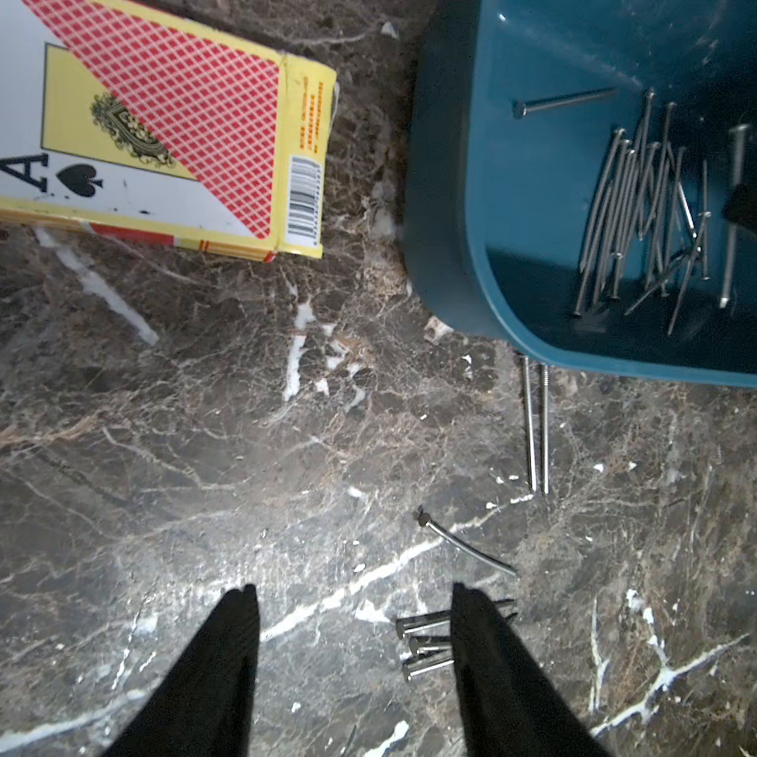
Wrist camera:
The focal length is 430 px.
Sideways, where's the storage box at x=134, y=124 compared to the fingertips? Roughly is fine.
7 cm left
Can you tell how far the storage box at x=134, y=124 is from the camera? Roughly is fine.
Approx. 13 cm
Robot, how far up or down in your own frame do you need to shift to line up with the storage box at x=134, y=124? Roughly is fine.
9 cm up
